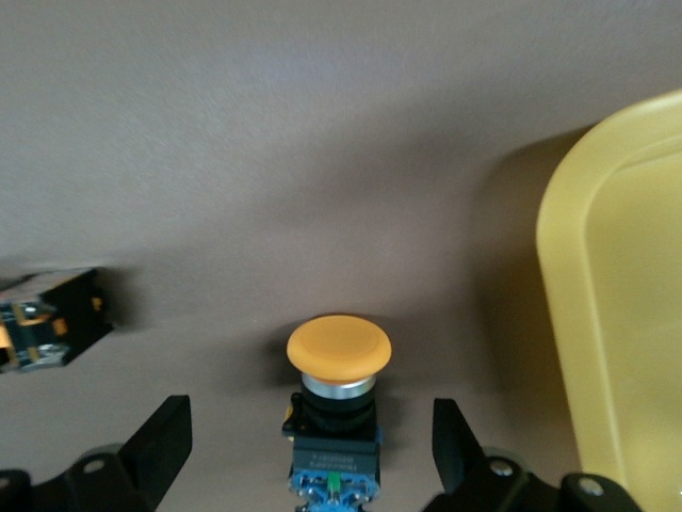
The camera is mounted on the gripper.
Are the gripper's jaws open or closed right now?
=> The gripper is open, with a wide gap between its jaws.
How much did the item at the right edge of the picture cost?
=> The photo can't tell me that.
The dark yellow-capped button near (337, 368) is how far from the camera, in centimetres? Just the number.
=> 13.7
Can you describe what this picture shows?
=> A push button with a round yellow-orange cap stands between two black gripper jaws on a grey surface, with part of a yellow container on the right and a dark component on the left.
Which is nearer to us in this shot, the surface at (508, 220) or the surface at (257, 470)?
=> surface at (508, 220)
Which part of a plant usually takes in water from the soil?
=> The roots.
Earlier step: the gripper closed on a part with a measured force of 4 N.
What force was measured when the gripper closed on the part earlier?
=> The measured force was 4 N.
